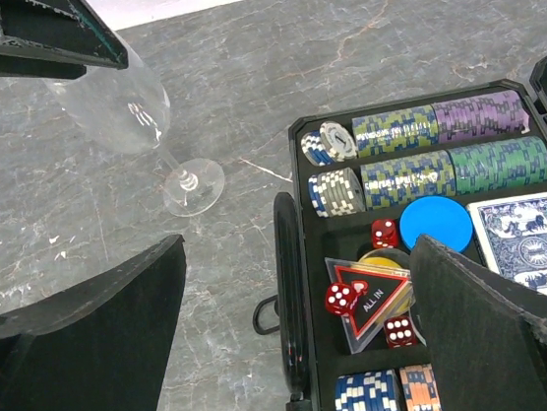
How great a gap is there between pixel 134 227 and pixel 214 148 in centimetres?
11.6

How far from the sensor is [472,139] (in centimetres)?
32.8

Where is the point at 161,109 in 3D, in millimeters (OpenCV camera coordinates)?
(-82, -71, 321)

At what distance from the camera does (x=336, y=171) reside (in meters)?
0.329

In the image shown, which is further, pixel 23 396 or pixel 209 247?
pixel 209 247

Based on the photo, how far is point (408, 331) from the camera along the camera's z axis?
0.264 m

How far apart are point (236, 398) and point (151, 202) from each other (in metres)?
0.214

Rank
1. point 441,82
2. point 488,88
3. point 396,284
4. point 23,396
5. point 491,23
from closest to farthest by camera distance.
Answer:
point 23,396 → point 396,284 → point 488,88 → point 441,82 → point 491,23

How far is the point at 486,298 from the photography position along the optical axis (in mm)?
87

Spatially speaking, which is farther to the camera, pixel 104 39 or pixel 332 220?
pixel 332 220

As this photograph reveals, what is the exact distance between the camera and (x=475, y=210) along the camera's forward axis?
0.292 meters

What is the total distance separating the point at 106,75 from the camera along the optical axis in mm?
283

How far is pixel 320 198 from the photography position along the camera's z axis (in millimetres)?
322

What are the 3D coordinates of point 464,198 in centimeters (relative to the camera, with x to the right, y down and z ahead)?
(14.0, -0.5, 30.2)

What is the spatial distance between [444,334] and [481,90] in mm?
307

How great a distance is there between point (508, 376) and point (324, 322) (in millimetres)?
205

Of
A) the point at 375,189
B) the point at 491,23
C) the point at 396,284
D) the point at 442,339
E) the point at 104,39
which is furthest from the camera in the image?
the point at 491,23

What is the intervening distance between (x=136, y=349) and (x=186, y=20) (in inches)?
23.33

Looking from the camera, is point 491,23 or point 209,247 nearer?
point 209,247

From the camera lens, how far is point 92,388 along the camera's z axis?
86 millimetres

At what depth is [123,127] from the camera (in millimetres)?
318

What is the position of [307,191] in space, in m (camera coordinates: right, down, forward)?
(0.028, -0.011, 0.344)

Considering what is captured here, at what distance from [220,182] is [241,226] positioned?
0.058m
